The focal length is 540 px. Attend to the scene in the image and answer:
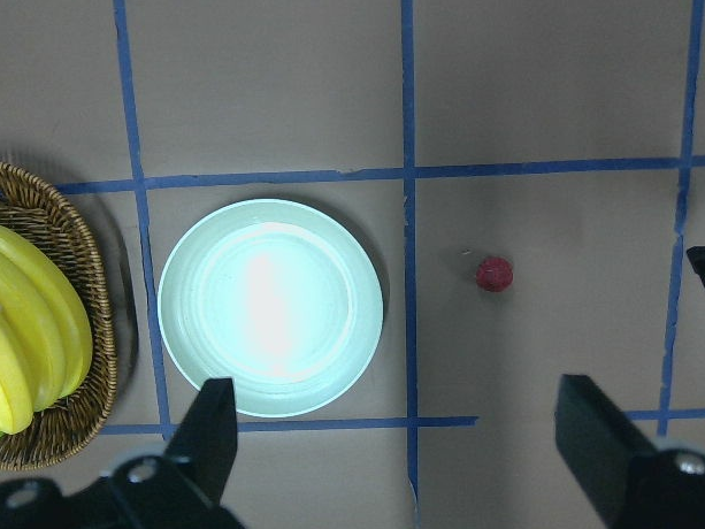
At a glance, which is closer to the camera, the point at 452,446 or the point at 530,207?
the point at 530,207

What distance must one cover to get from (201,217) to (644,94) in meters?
0.40

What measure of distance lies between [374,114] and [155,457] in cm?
39.3

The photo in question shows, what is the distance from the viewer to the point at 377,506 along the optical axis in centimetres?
53.5

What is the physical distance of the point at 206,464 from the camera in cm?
11.7

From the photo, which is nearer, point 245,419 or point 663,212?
point 663,212

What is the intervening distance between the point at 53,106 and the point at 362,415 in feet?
1.28

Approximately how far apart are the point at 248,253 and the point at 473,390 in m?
0.24

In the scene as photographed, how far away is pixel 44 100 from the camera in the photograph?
46.2 cm

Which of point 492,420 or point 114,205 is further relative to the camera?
point 492,420

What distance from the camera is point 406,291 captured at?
0.49 metres

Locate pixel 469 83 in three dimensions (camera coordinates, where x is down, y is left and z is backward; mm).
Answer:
(-152, -99, -451)

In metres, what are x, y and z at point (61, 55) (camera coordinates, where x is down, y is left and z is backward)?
(-0.176, 0.246, -0.454)

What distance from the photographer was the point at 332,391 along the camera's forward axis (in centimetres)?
49.1

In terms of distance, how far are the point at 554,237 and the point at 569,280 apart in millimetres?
42

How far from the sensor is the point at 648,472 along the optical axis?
105 mm

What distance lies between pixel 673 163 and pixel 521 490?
336 millimetres

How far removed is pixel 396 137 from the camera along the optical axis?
0.46 meters

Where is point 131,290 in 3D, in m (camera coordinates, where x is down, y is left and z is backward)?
(0.024, 0.203, -0.496)

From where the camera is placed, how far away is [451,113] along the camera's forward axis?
1.497 feet

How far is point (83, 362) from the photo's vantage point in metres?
0.47
